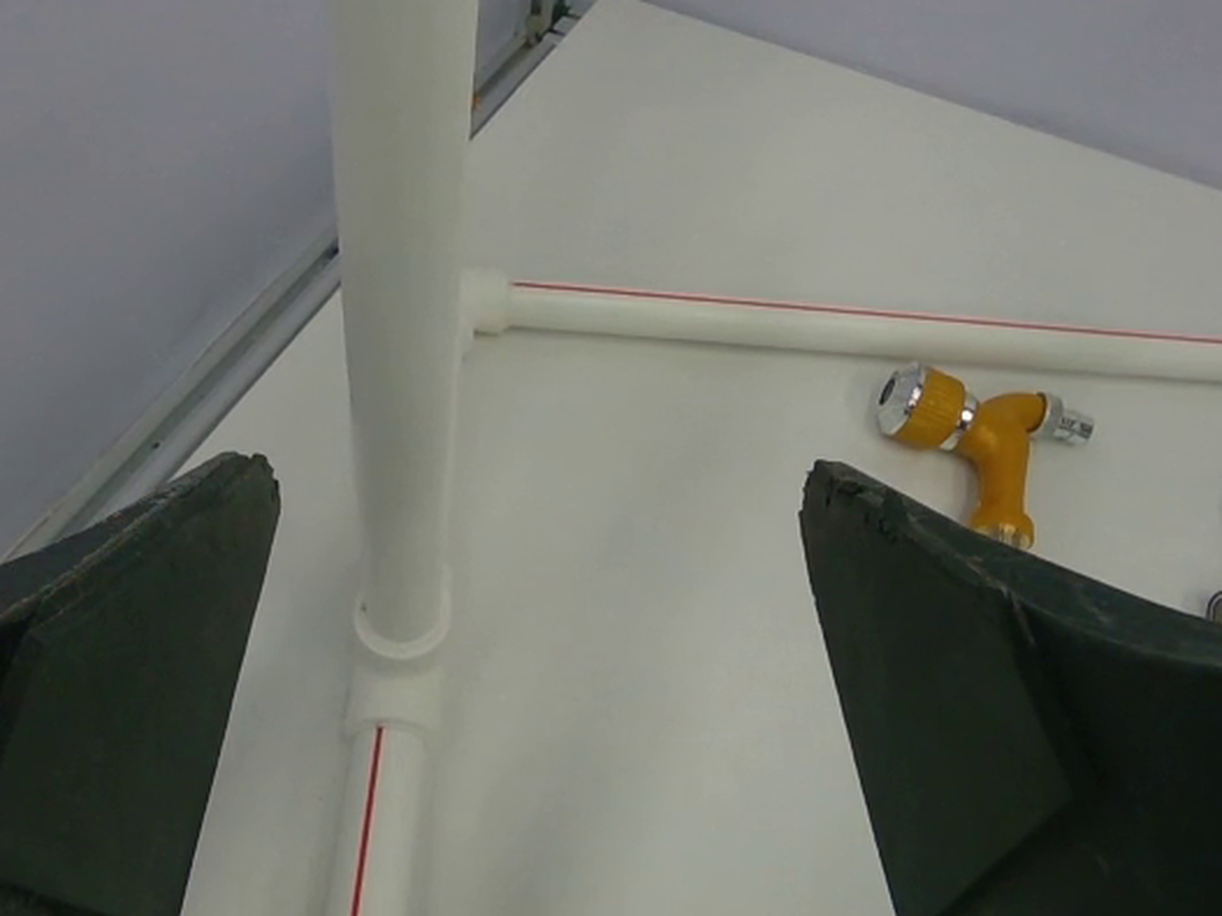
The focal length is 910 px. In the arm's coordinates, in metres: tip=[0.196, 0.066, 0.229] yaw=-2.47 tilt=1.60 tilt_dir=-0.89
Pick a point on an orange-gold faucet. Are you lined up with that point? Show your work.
Orange-gold faucet: at (928, 411)
Spot straight below the gripper: (475, 843)
Offset right in the picture ≈ 0.200 m
Offset up in the picture ≈ 0.181 m
Picture right, in the arm's axes = (cos(yaw), sin(yaw)) = (cos(-2.47), sin(-2.47)) = (-0.783, -0.622)
Picture up, in the arm's axes = (-sin(yaw), cos(yaw)) = (0.622, -0.783)
Move = offset right * picture right + offset up * picture up = 0.200 * (-0.783, -0.622) + 0.181 * (0.622, -0.783) = (-0.044, -0.266) m
Goal = tip + move = (0.196, 0.066) + (-0.044, -0.266) = (0.152, -0.200) m
Distance to move = sqrt((-0.044)^2 + (-0.266)^2) = 0.270 m
Lined up (within 0.02 m)? 0.270 >= 0.02, so no
